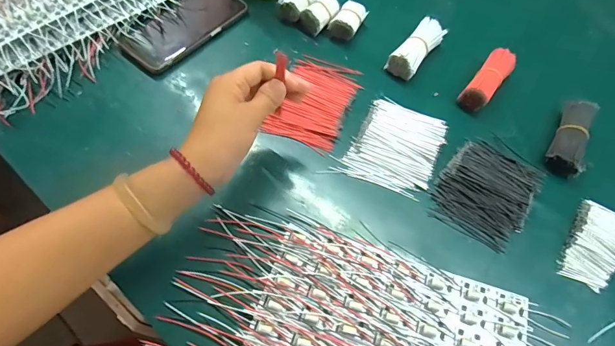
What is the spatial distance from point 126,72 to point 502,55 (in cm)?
46.7

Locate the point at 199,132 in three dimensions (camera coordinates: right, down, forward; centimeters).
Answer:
(-9.1, -3.4, 34.0)

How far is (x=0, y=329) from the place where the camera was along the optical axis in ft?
0.950

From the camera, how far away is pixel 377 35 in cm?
54.6

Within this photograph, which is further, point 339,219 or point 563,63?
point 563,63

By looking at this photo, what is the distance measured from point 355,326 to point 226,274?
12.9 cm

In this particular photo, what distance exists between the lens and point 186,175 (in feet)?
1.112

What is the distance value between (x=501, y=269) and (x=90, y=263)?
14.83 inches

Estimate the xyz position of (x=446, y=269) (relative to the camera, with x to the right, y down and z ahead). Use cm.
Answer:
(14.1, 9.8, 40.1)

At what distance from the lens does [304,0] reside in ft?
1.747

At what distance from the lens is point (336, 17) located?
0.525 m

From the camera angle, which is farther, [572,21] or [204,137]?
[572,21]

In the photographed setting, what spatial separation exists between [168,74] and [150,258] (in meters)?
0.235

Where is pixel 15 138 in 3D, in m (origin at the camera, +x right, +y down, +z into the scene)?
(-0.322, -0.038, 0.454)

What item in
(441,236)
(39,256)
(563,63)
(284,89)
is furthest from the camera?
(563,63)

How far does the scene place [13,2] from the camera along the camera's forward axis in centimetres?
48.7

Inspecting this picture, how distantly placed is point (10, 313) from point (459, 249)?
388 millimetres

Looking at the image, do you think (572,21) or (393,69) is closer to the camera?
(393,69)

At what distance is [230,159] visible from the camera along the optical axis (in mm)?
351

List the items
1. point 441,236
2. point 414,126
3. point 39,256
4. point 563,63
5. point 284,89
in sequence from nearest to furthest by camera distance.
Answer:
point 39,256 < point 284,89 < point 441,236 < point 414,126 < point 563,63

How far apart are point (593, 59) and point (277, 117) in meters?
0.447

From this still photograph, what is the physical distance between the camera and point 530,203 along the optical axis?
417 mm

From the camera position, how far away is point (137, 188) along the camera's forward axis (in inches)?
12.86
